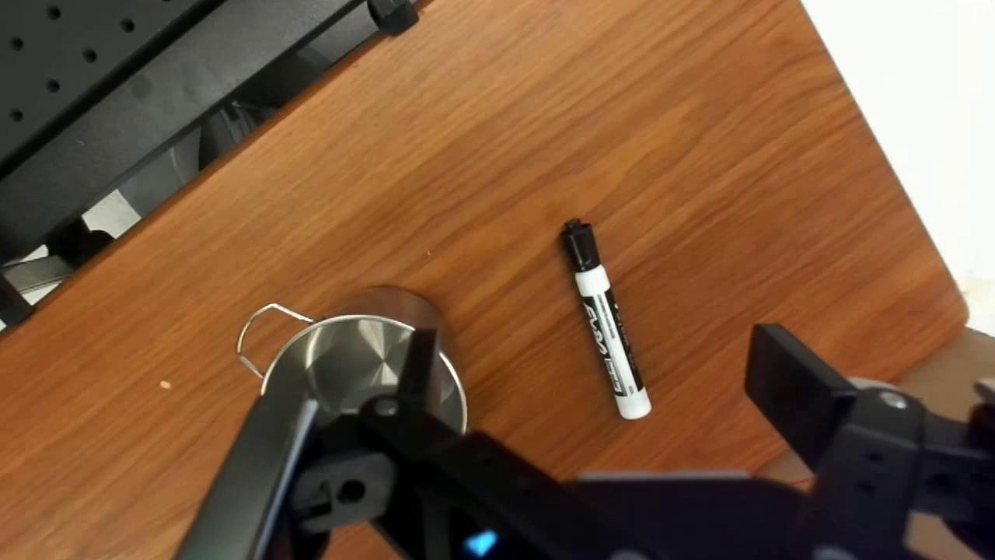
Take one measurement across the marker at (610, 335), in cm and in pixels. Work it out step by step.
Real span ≈ 12.5 cm
Edge pixels: (571, 220), (638, 417)
Span in pixels = √((638 − 571)² + (417 − 220)²) = 208 px
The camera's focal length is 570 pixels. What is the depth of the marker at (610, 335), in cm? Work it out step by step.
Distance = focal length × real span / span in pixels = 570 × 12.5 / 208 = 34.3 cm
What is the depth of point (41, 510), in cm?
33.9
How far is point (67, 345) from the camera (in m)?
0.32
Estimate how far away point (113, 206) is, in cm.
34.7
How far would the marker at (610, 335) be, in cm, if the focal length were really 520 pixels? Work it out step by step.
Distance = focal length × real span / span in pixels = 520 × 12.5 / 208 = 31.2 cm
